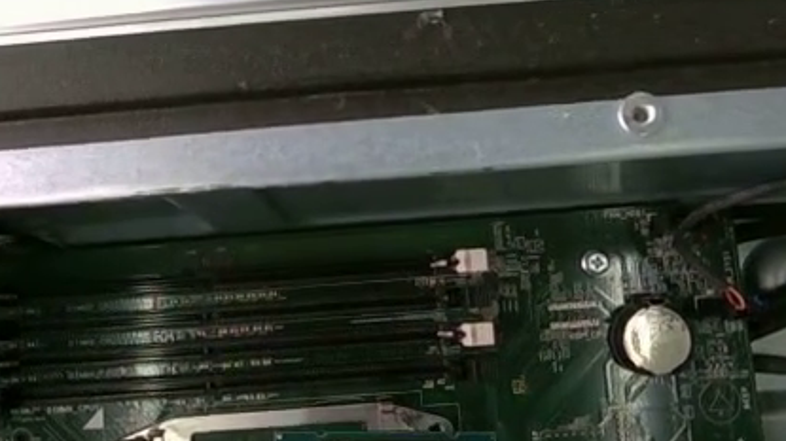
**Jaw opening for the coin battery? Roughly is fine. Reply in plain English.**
Roughly 2 centimetres.

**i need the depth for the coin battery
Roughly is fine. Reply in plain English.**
It's roughly 22 centimetres from the lens.

